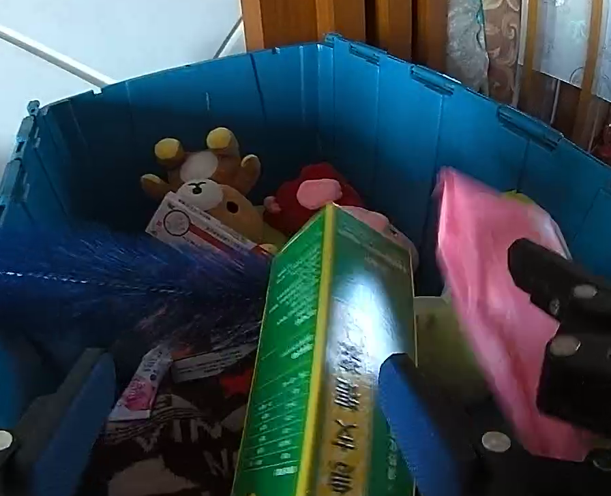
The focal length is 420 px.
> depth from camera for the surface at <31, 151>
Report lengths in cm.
That's 31.7 cm.
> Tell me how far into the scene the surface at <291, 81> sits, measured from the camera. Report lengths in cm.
Around 56.5 cm.
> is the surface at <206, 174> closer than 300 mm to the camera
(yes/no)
no
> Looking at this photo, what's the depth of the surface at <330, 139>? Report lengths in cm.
Somewhere near 58.2 cm.
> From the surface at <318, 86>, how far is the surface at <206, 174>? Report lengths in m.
About 0.209 m.
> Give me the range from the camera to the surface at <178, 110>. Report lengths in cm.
That's 51.2 cm.
